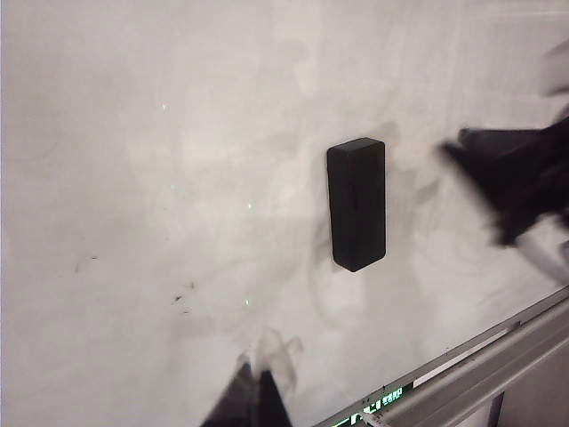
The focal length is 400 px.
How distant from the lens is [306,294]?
41.0 cm

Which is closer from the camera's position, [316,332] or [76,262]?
[76,262]

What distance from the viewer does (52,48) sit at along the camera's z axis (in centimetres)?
23.3

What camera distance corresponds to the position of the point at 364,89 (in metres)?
0.370

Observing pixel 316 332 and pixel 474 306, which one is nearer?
pixel 316 332

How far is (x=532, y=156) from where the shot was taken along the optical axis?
271 millimetres

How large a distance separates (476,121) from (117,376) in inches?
17.73

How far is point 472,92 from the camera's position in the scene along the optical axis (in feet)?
1.482

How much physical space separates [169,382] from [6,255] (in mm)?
171

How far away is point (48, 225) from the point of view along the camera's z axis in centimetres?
26.0

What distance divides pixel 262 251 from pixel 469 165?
0.609 feet

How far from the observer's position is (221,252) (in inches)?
13.31

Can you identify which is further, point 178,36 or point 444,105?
point 444,105

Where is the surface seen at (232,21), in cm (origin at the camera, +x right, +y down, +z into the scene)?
(-4.1, -13.7, 28.7)

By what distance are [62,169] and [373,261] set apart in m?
0.290

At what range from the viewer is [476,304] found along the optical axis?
2.036 feet

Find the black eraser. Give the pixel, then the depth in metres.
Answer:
(357, 205), 0.372 metres

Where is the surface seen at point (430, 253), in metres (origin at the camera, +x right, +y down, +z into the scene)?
(0.176, 0.049, 0.508)
